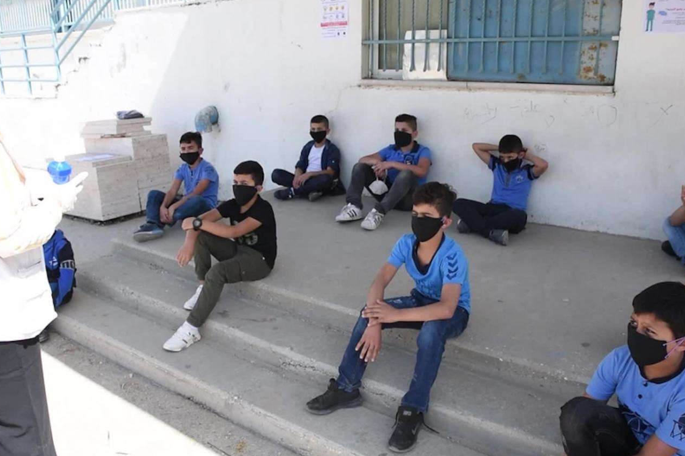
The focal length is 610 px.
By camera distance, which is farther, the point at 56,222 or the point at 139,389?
the point at 139,389

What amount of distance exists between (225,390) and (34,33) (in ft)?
32.1

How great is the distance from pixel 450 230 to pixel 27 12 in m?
10.4

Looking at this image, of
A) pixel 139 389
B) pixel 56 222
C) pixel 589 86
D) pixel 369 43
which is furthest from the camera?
pixel 369 43

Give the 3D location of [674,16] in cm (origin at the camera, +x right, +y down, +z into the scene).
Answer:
(239, -152, 435)

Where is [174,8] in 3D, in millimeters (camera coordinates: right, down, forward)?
(-2046, -2676, 7403)

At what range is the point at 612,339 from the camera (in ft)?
10.5

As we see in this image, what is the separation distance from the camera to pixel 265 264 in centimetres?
415

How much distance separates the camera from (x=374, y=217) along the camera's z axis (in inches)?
207

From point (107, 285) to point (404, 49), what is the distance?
11.3 feet

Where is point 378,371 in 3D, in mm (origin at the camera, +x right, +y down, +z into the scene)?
(192, 769, 3242)

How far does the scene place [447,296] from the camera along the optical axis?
2960 millimetres

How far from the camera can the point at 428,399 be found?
2.91 m

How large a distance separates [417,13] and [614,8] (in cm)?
175

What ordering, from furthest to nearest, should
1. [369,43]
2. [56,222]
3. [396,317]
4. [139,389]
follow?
[369,43], [139,389], [396,317], [56,222]

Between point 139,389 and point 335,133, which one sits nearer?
point 139,389

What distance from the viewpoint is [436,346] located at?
285cm

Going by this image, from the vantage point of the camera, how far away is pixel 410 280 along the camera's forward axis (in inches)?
162

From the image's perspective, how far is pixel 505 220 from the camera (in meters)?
4.81

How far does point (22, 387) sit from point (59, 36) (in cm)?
975

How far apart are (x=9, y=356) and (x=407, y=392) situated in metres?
1.74

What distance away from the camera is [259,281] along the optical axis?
4226 mm
